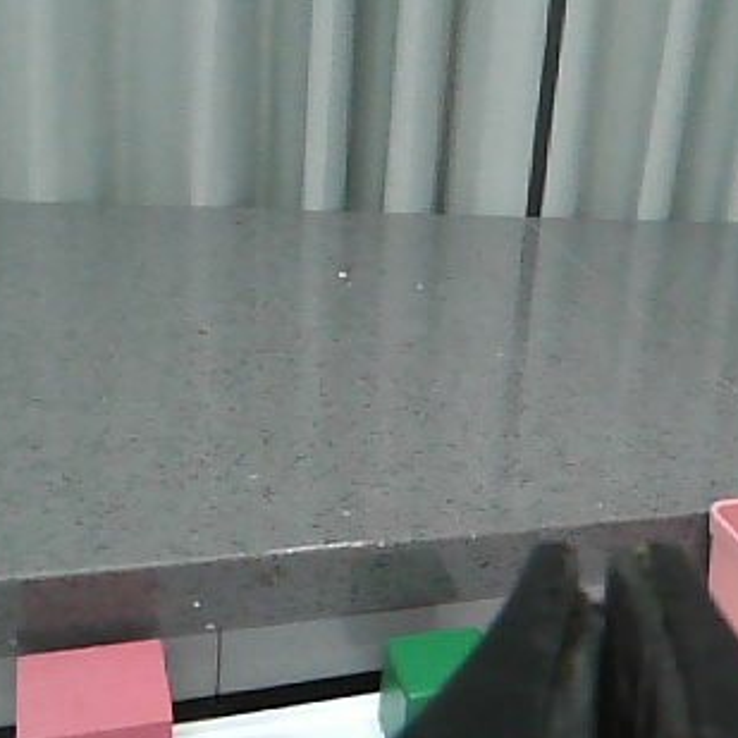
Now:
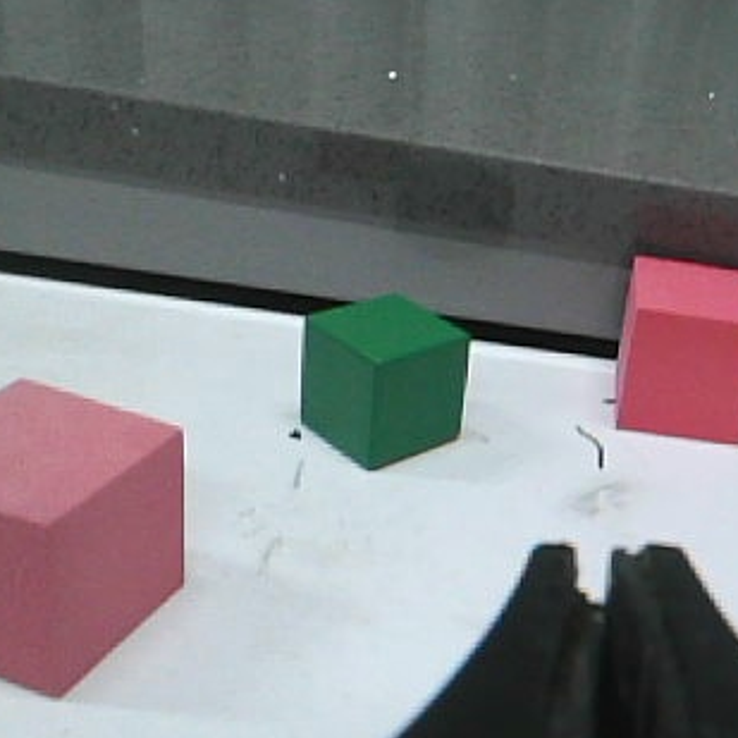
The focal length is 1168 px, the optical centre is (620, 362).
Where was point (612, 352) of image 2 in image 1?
out of view
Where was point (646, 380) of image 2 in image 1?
out of view
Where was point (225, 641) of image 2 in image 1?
out of view
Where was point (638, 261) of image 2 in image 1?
[23, 662]
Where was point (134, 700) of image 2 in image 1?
out of view
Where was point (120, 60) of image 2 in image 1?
out of view
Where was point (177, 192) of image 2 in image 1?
out of view
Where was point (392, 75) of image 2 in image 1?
out of view
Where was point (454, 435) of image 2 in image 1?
out of view
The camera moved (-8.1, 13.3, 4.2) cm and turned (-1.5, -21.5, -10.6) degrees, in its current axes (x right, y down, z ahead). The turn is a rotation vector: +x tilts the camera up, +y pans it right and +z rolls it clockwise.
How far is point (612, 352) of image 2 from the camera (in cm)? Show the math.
In image 1: out of view, so can't triangulate
Depth: about 59.2 cm
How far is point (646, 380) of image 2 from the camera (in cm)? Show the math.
In image 1: out of view, so can't triangulate
Depth: about 51.3 cm
